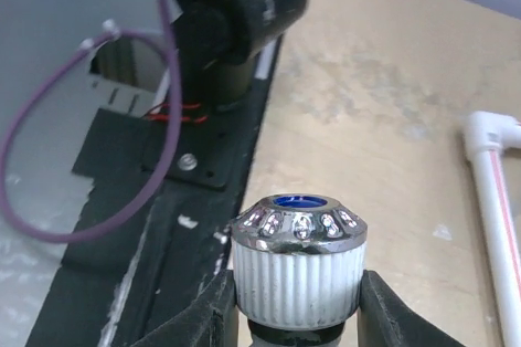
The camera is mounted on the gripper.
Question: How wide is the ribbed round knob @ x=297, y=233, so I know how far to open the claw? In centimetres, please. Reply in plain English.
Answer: Side to side, the width of the ribbed round knob @ x=297, y=233 is about 3.5 centimetres.

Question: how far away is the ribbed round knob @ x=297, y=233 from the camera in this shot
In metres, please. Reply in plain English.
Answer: The range from the camera to the ribbed round knob @ x=297, y=233 is 0.121 metres.

